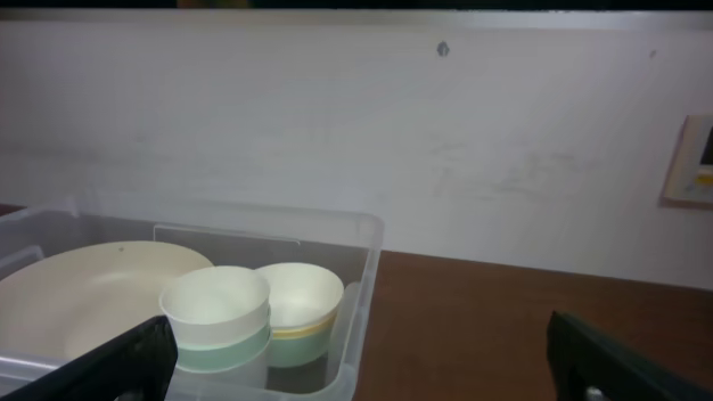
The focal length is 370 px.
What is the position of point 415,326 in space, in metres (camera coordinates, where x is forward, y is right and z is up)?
(0.458, 0.073, -0.156)

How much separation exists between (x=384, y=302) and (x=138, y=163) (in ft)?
1.777

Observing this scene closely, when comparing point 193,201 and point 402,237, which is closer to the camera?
point 193,201

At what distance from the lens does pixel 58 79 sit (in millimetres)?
685

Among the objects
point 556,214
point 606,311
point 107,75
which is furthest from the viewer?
point 107,75

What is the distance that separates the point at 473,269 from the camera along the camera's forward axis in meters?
0.610

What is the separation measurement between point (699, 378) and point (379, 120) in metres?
0.506

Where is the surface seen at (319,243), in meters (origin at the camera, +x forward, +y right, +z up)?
(0.446, -0.045, -0.051)

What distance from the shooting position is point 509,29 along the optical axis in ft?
1.743

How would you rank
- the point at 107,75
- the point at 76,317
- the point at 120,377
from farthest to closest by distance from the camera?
1. the point at 107,75
2. the point at 76,317
3. the point at 120,377

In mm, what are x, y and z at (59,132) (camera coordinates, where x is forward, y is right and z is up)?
(713, -584, 134)

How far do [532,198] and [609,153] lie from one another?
0.127 metres

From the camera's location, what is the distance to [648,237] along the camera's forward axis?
1.912 feet

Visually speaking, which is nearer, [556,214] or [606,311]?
[606,311]

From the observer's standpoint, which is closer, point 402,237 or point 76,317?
point 76,317

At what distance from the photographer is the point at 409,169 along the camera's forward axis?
0.621 meters

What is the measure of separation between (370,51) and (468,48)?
14.7 cm

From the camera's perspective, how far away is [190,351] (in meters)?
0.242

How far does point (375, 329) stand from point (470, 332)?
118 millimetres

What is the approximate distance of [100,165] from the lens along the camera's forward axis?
71.7cm

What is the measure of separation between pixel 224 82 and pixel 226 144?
106 millimetres

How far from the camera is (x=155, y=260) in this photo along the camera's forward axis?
446 mm

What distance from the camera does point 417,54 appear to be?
0.565 m
